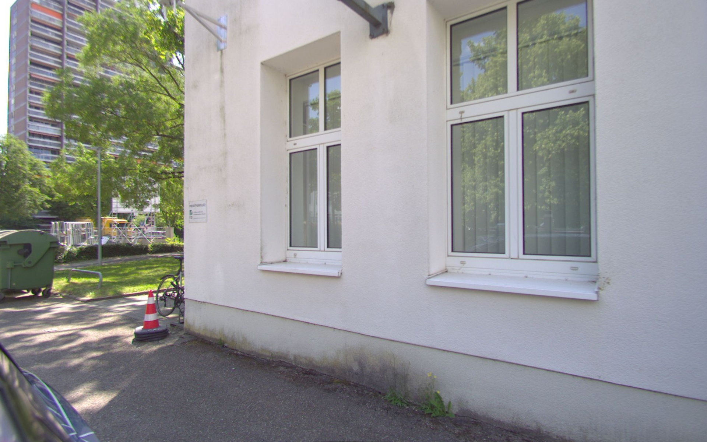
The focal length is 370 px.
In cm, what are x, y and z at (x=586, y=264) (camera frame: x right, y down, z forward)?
(173, 31, 266)

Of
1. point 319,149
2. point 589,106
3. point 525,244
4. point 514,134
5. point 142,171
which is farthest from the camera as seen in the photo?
point 142,171

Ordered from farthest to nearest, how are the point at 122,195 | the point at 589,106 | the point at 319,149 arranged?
the point at 122,195 → the point at 319,149 → the point at 589,106

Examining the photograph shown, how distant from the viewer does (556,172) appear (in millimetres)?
3240

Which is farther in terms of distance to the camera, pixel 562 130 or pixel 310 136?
pixel 310 136

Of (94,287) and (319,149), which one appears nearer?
(319,149)

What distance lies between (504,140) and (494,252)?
1043 mm

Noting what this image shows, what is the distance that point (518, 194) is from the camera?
2.94m

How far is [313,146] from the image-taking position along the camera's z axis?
419cm

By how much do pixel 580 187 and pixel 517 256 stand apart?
88cm

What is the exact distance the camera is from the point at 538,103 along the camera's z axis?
2863 mm

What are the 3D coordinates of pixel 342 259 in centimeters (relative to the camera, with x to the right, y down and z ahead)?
(-6, 41, 391)

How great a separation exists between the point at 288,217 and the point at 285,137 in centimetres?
93

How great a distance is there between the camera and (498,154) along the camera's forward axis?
11.5 feet

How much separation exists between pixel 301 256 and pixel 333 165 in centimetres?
108

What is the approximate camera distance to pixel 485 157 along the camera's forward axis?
3558 mm

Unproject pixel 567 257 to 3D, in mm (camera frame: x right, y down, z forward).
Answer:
(1897, 314, 3166)

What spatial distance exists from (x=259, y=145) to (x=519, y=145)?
2.65 meters

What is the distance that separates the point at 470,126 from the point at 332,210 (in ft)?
5.45

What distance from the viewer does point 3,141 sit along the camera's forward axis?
1669 inches

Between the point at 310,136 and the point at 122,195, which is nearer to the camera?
the point at 310,136

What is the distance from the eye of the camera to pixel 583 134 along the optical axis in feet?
10.3

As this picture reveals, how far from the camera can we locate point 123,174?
19454mm
